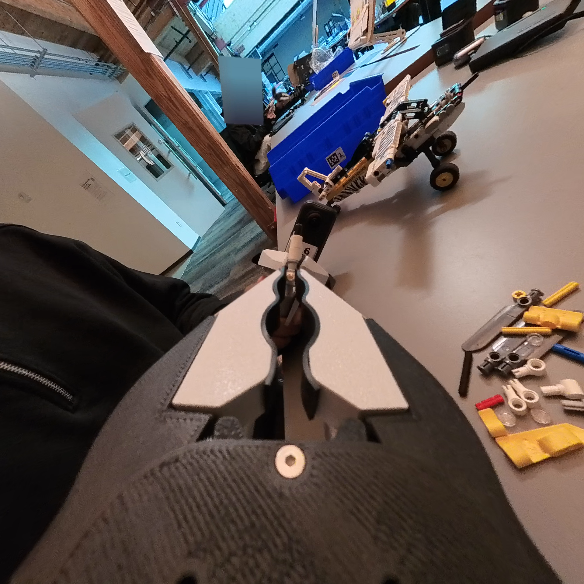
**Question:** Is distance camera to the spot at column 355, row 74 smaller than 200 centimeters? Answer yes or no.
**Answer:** yes

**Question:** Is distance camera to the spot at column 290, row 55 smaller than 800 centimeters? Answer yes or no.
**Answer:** yes

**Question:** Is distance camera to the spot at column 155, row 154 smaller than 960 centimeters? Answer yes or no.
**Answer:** yes

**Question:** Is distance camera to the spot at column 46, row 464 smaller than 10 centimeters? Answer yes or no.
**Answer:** no

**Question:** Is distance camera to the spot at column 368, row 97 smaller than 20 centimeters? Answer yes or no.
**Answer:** no

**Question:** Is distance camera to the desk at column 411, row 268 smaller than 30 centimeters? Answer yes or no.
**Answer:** yes

